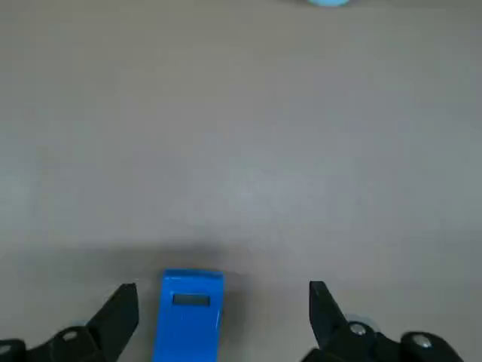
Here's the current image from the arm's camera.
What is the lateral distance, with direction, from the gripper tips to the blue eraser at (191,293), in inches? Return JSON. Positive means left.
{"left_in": 1.3}
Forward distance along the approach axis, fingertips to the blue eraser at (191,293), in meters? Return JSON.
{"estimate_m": 0.082}
